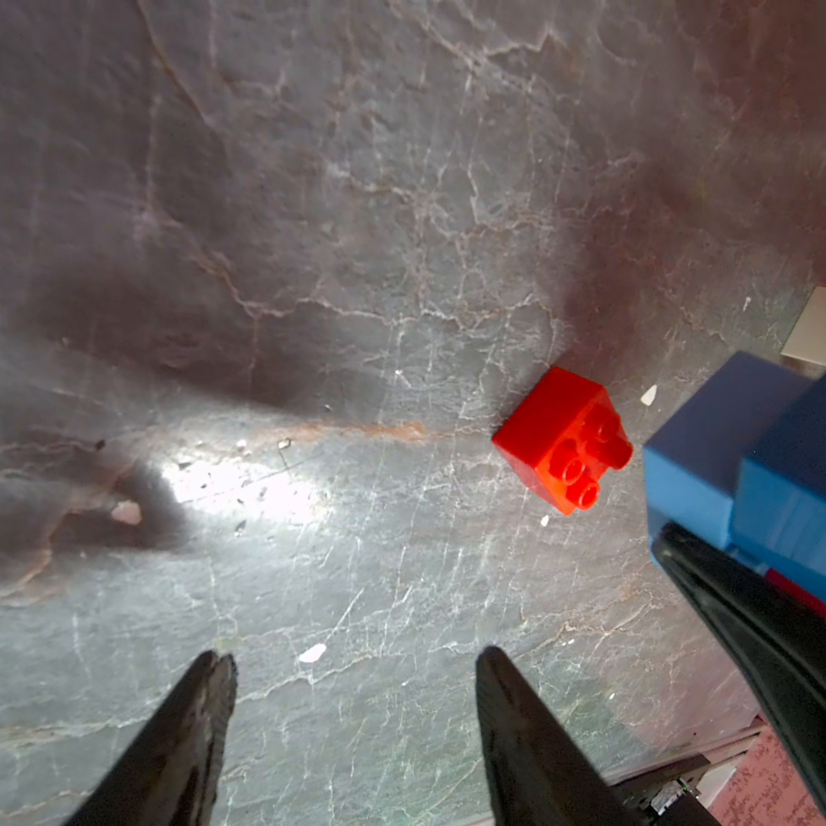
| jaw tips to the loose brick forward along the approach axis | 2.3 in. |
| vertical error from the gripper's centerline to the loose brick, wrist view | Up 0.7 in. |
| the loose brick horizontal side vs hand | Right. |
